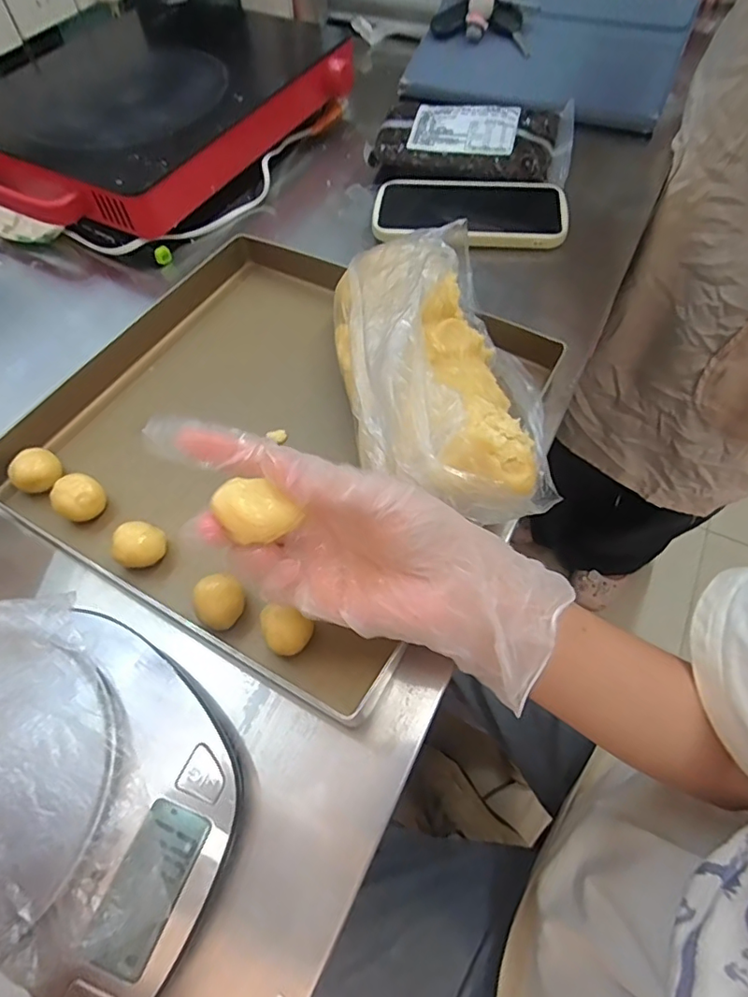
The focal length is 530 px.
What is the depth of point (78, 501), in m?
0.311
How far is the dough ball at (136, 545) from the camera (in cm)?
30.6
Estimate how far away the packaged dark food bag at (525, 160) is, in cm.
51.4
